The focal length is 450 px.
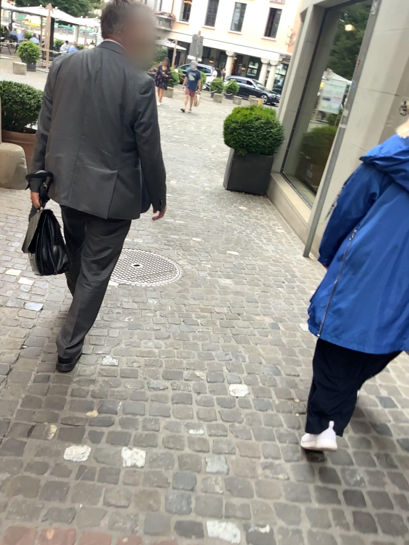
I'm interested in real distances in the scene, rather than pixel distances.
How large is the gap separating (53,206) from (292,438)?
1.48 meters

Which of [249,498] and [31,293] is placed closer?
[249,498]

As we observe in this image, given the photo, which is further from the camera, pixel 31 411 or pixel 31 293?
pixel 31 293

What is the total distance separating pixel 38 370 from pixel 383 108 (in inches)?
122

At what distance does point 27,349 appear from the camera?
7.48 feet

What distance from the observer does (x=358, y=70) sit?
392 centimetres

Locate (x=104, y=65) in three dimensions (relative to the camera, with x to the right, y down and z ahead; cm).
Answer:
(-41, -82, 185)

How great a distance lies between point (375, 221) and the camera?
5.33ft

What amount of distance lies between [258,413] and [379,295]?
2.77ft

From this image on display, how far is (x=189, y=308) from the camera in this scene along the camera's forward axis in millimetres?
2973

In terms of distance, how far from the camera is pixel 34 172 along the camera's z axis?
6.64 ft

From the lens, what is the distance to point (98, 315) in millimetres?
2699

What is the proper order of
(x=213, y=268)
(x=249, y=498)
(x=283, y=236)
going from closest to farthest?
(x=249, y=498) → (x=213, y=268) → (x=283, y=236)

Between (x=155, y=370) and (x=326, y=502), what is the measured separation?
3.26 ft

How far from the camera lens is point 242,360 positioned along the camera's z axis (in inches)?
98.3

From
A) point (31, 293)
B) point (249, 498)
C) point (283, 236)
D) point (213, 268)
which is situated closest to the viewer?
point (249, 498)

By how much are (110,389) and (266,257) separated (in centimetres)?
238

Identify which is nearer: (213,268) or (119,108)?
(119,108)

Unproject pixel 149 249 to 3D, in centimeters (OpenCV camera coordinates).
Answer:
(-47, -15, 391)

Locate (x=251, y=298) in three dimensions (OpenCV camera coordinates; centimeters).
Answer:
(34, 23, 327)

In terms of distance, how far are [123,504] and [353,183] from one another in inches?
56.7

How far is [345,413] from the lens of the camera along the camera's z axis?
1.81 metres

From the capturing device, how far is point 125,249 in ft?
12.5
